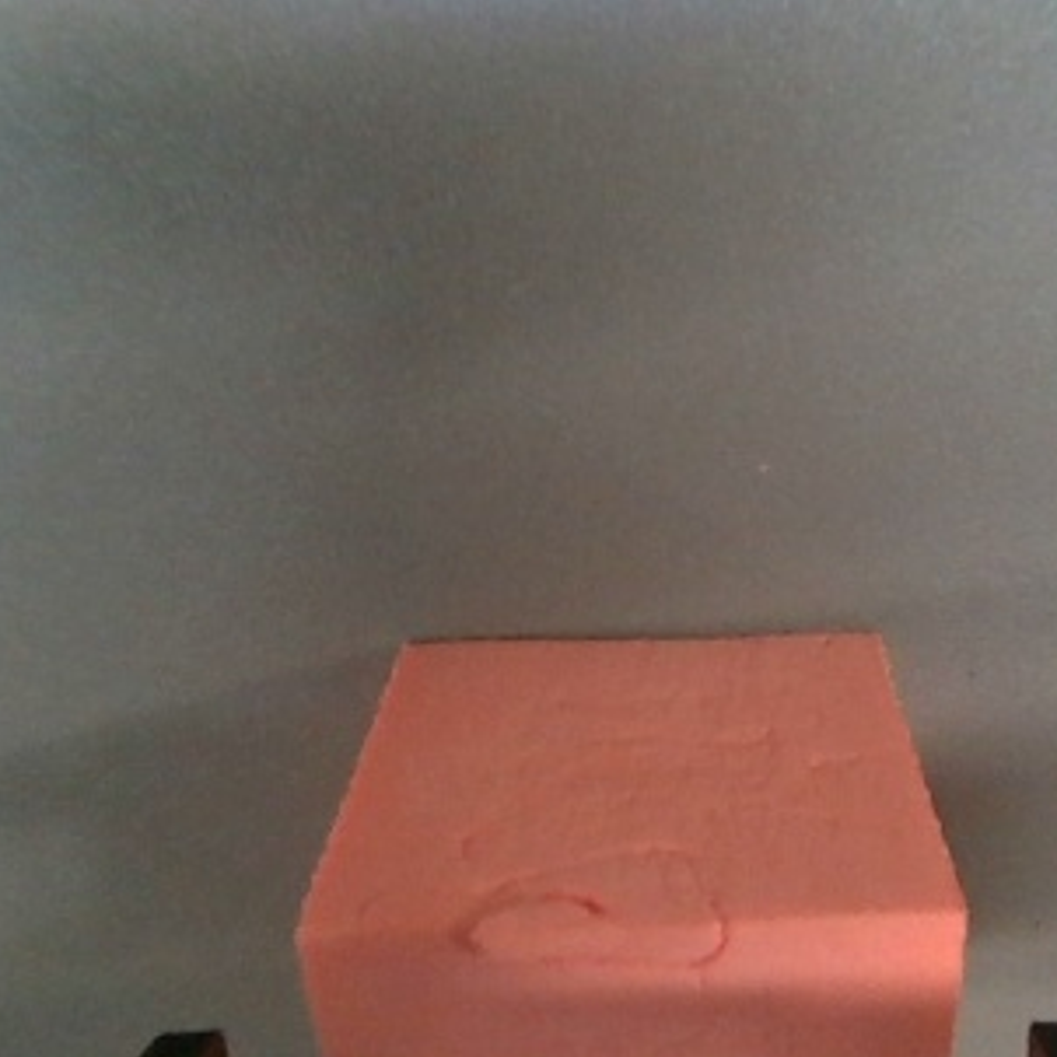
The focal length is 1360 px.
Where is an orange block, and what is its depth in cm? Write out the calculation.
Pixel: (631, 922)
Endpoints: (311, 1008), (958, 986)
Size in the image = sqrt((958 - 311)^2 + (1008 - 986)^2) = 647 px
Real size ≈ 6.0 cm
Distance from the camera = focal length * real size / size in the image = 1360 * 6.0 / 647 = 12.6 cm
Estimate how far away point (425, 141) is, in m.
0.150
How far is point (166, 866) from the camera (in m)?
0.186
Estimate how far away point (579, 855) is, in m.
0.134
